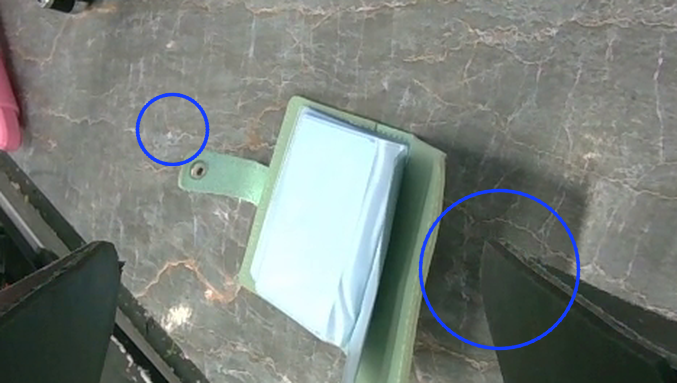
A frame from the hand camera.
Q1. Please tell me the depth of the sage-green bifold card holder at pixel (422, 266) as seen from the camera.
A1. 19.9 cm.

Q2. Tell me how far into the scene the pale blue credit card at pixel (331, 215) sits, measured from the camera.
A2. 28.7 cm.

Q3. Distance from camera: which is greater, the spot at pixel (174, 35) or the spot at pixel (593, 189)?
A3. The spot at pixel (174, 35).

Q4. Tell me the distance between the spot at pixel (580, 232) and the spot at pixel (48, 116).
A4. 43.6 cm.

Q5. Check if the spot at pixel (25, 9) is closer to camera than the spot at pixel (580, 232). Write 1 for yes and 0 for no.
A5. 0

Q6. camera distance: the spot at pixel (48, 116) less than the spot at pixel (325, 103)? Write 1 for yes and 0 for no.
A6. 0

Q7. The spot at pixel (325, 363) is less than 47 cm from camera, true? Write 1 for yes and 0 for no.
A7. 1

